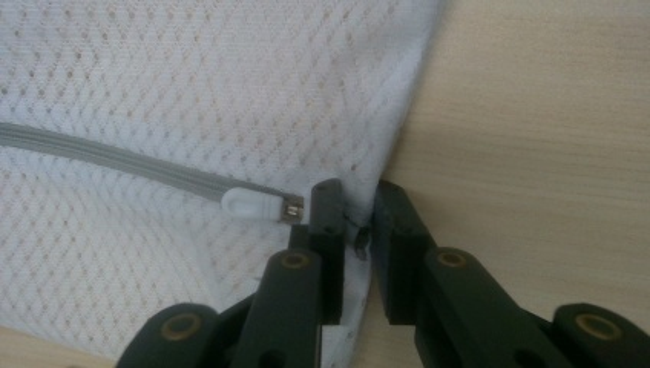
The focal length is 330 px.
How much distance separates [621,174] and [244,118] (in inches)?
4.65

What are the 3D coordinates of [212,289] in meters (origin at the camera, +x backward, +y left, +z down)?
(-0.118, 0.040, 0.037)

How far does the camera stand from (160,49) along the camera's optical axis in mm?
118

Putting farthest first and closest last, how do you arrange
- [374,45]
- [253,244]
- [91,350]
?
[91,350] > [253,244] > [374,45]

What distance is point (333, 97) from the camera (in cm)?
9.4

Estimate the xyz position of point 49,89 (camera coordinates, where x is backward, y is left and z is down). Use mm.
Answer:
(-130, 108, -37)

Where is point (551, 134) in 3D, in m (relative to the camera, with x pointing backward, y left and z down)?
(-0.104, -0.072, -0.016)

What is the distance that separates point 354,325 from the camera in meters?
0.112

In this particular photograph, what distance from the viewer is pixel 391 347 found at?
5.09 inches

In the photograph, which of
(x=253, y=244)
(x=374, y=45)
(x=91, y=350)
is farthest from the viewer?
(x=91, y=350)

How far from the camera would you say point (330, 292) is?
0.075 m

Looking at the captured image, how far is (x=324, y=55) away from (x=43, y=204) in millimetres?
119

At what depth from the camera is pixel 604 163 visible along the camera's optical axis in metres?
0.104

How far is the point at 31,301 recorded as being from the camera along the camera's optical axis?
0.481 ft

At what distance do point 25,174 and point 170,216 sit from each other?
6.1cm

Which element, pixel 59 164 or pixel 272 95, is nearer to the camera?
pixel 272 95

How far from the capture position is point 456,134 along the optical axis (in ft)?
0.358

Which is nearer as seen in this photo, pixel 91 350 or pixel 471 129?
pixel 471 129

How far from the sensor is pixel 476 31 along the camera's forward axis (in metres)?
0.102

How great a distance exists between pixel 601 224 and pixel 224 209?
4.78 inches

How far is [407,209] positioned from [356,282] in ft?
0.111

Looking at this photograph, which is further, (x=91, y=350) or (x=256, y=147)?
(x=91, y=350)

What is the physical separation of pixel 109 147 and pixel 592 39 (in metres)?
0.167
